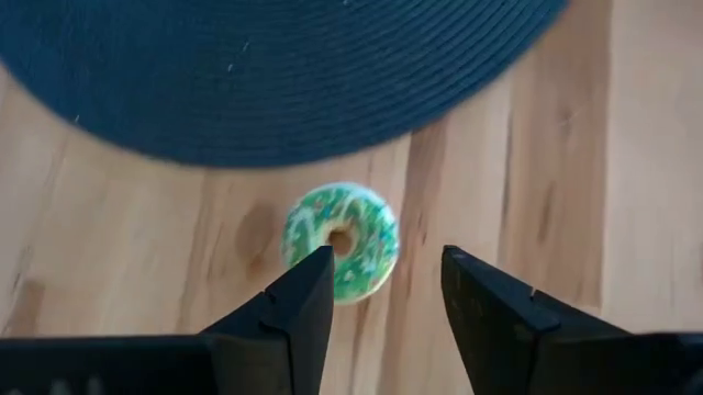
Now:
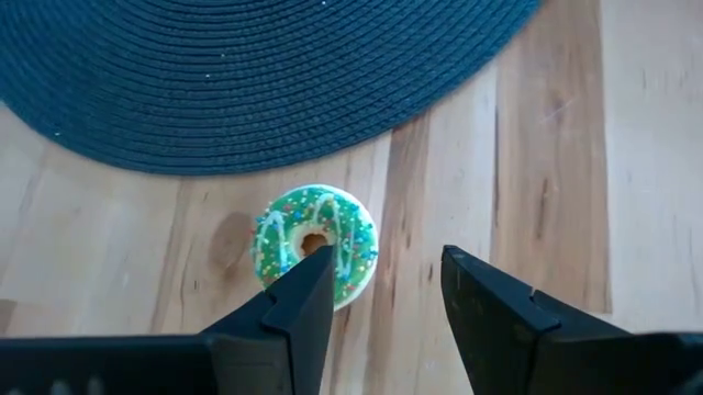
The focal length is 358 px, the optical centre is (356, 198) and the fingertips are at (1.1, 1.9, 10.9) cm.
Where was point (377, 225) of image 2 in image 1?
[397, 223]
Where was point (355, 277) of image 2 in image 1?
[379, 271]
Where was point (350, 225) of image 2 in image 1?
[376, 224]
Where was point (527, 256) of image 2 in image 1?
[531, 256]
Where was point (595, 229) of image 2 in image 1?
[592, 233]
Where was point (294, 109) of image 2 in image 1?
[318, 105]
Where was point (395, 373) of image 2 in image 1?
[409, 360]
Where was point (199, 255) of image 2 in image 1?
[226, 243]
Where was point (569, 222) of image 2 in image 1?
[569, 225]
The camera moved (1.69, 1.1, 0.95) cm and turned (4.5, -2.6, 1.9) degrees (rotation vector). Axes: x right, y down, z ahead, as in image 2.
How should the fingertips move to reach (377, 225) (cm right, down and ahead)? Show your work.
Same point in image 1: (397, 223)
Lens distortion: small
Without the rotation = (397, 223) rotated by (-4.5, 2.6, -1.9) degrees = (415, 250)
Parallax in x = 415 − 377 = 38 px
Pixels from centre = 415 − 356 = 59 px
Depth = (focal length × move right − pixels from centre × move ahead) ÷ parallax = (358 × 1.69 − 59 × 0.95) ÷ 38 = (605.02 − 56.05) ÷ 38 = 548.97 ÷ 38 = 14.4 cm
Right of the camera = (x − centre x) × depth ÷ focal length = (377 − 356) × 14.4 ÷ 358 = 0.8 cm
Down from the camera = (y − centre y) × depth ÷ focal length = (225 − 198) × 14.4 ÷ 358 = 1.1 cm
From the fingertips = (right, down, depth) − fingertips = (0.8, 1.1, 14.4) − (1.1, 1.9, 10.9) = (-0.3, -0.8, 3.5) cm
Between the fingers? no
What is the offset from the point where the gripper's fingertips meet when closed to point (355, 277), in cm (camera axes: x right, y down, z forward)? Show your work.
Same point in image 1: (379, 271)
Lens distortion: small
Without the rotation = (379, 271) rotated by (-4.5, 2.6, -1.9) degrees = (399, 300)
Parallax in x = 399 − 355 = 44 px
Pixels from centre = 399 − 356 = 43 px
Depth = (focal length × move right − pixels from centre × move ahead) ÷ parallax = (358 × 1.69 − 43 × 0.95) ÷ 44 = (605.02 − 40.85) ÷ 44 = 564.17 ÷ 44 = 12.8 cm
Right of the camera = (x − centre x) × depth ÷ focal length = (355 − 356) × 12.8 ÷ 358 = 0.0 cm
Down from the camera = (y − centre y) × depth ÷ focal length = (277 − 198) × 12.8 ÷ 358 = 2.8 cm
From the fingertips = (right, down, depth) − fingertips = (0.0, 2.8, 12.8) − (1.1, 1.9, 10.9) = (-1.1, 0.9, 1.9) cm
Between the fingers? maybe
